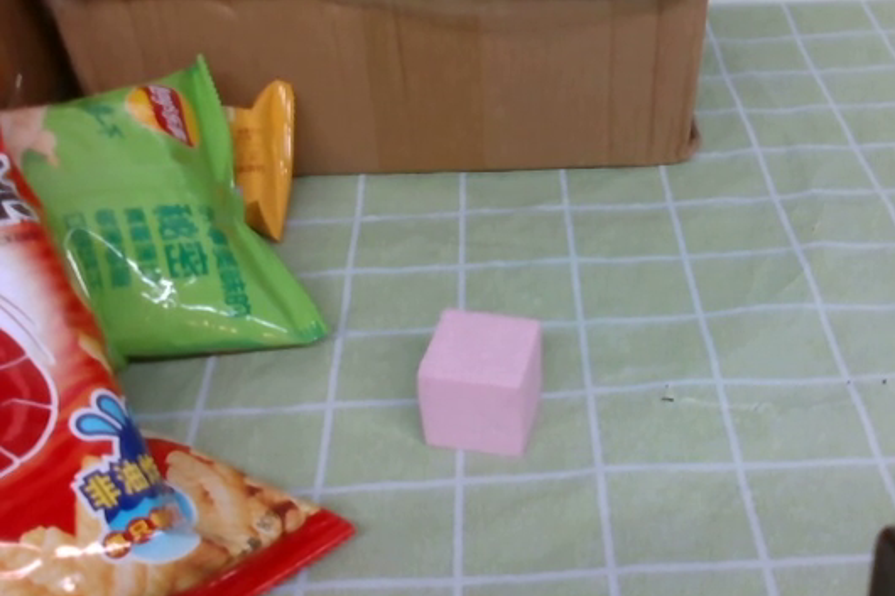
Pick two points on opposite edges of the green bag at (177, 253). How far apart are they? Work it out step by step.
Real size ≈ 11.3 cm
Opposite edges: (103, 93), (223, 352)
Apparent size = sqrt((223 - 103)^2 + (352 - 93)^2) = 285 px
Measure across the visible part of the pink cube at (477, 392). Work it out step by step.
Real size ≈ 4.9 cm
Opposite edges: (470, 449), (488, 315)
Apparent size = sqrt((488 - 470)^2 + (449 - 315)^2) = 135 px
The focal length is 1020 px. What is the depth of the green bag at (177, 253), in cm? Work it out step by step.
Depth = focal length * real size / apparent size = 1020 * 11.3 / 285 = 40.4 cm
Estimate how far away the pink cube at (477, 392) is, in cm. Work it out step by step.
Depth = focal length * real size / apparent size = 1020 * 4.9 / 135 = 37.0 cm
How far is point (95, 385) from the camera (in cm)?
30.0
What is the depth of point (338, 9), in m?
0.440
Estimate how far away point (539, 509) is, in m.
0.351
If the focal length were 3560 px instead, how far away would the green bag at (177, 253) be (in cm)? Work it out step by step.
Depth = focal length * real size / apparent size = 3560 * 11.3 / 285 = 141.2 cm
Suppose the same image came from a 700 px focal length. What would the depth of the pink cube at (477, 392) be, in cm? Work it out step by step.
Depth = focal length * real size / apparent size = 700 * 4.9 / 135 = 25.4 cm
